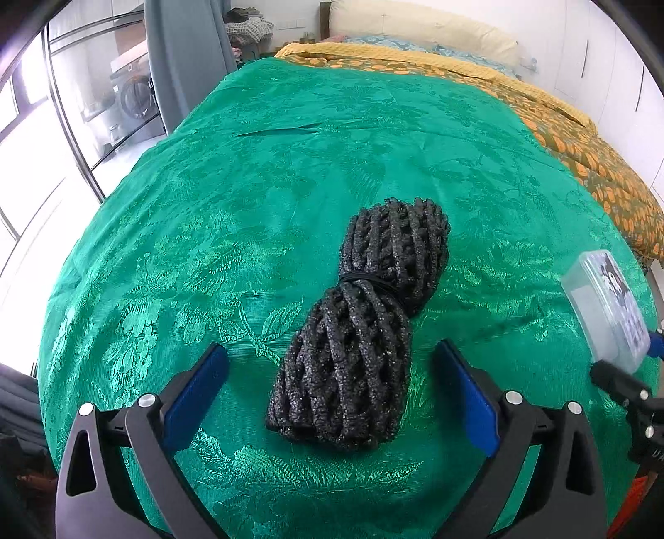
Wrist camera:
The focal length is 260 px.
Quick one: depth of the surface at <227, 338>? Answer in a sentence.
=> Looking through the camera, the surface at <227, 338> is about 115mm away.
Do you see a green bedspread anywhere?
=> yes
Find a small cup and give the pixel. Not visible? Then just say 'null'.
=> null
Where along the depth axis is the surface at <403, 186>, counting from the camera? Answer in a sentence.
=> From the viewpoint of this photo, the surface at <403, 186> is 184mm away.
